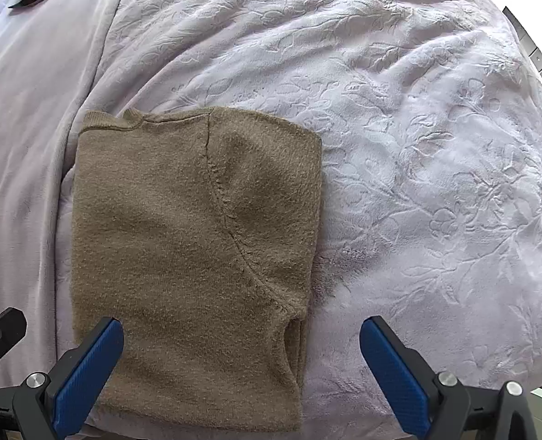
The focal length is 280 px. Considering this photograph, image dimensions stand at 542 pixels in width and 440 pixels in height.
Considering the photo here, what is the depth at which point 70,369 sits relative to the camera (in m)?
0.064

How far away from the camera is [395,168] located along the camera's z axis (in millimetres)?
245

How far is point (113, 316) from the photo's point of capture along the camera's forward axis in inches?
7.61

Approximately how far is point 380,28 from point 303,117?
0.597ft

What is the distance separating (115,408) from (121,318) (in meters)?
0.088

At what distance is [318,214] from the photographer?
0.720 feet

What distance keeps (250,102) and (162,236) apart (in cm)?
16.4

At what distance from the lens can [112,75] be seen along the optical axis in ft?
0.922

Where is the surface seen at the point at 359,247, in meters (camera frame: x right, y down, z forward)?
(0.075, 0.023, 0.230)

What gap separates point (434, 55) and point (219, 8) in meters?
0.286

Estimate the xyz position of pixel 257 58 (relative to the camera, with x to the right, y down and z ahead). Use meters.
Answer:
(-0.011, -0.184, 0.285)

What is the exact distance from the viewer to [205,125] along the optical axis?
0.777 feet

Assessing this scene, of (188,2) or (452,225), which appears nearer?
(452,225)

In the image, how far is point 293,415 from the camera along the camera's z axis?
0.177 meters

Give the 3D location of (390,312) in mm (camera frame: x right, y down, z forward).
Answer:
(99, 74, 208)

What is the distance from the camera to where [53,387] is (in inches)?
2.10

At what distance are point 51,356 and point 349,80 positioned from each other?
0.448m

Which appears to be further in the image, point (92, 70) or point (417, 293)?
point (92, 70)

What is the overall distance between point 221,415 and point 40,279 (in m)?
0.240

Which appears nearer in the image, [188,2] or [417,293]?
[417,293]

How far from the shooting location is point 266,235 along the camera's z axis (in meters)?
0.217
